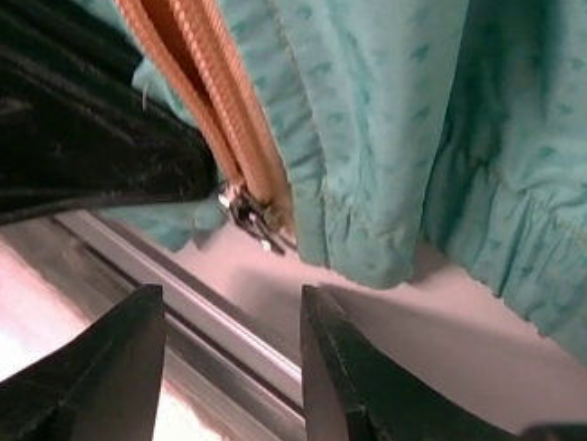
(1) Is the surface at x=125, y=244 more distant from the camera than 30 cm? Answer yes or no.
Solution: no
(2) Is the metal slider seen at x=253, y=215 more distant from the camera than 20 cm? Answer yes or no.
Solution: no
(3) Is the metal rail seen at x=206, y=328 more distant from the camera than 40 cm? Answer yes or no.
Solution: no
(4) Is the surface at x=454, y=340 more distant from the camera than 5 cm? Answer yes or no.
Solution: yes
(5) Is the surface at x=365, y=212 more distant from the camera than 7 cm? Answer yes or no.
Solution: yes
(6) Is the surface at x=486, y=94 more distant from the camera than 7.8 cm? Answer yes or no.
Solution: yes
